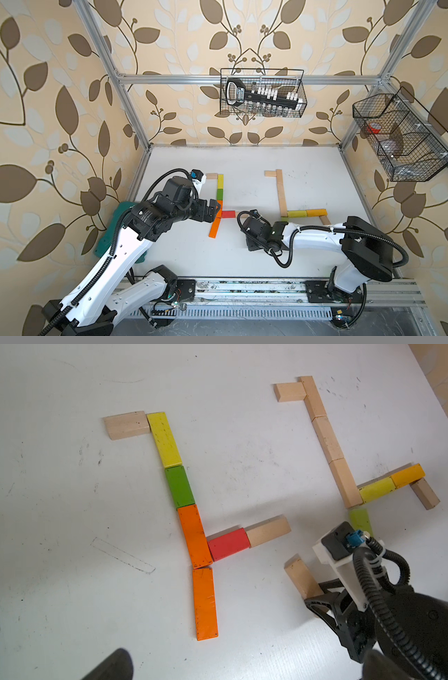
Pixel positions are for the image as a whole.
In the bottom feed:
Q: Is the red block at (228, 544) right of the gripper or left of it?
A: left
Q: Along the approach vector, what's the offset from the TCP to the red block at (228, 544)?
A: 9.4 in
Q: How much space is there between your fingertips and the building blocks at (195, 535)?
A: 10.2 in
